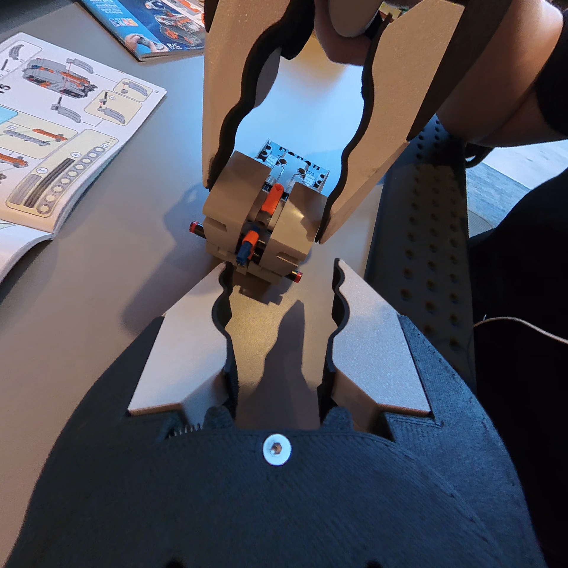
<question>Which sits further from the lens, point 18,32 or point 477,124?</question>
<answer>Farther: point 477,124</answer>
<question>Where along the depth axis is point 566,142, counting from the camera?</question>
<answer>That's 256.0 cm.</answer>
<question>does the camera sit more than 10 cm from point 390,327</question>
<answer>nope</answer>
<question>If I'm looking through this camera, how far away is point 348,306?</question>
<answer>Roughly 9.5 cm.</answer>
<question>Judging by depth only, is point 560,494 nearer to the viewer than point 466,259?</question>
<answer>yep</answer>
<question>How far apart, point to point, are point 18,32 and point 560,494?</question>
<answer>Roughly 56.5 cm.</answer>
